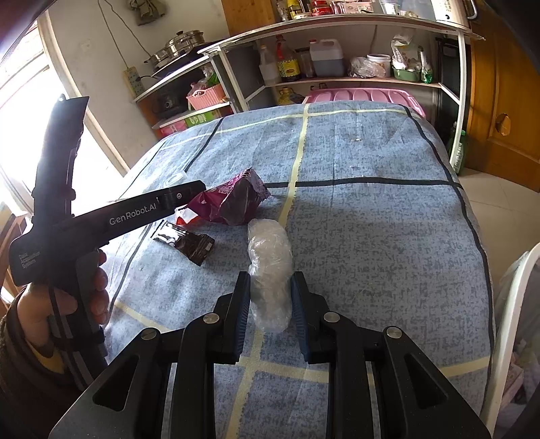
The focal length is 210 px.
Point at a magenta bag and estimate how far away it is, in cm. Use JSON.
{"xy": [231, 203], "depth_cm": 14.4}
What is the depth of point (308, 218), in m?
0.16
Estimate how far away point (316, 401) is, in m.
0.08
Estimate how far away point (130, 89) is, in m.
0.90
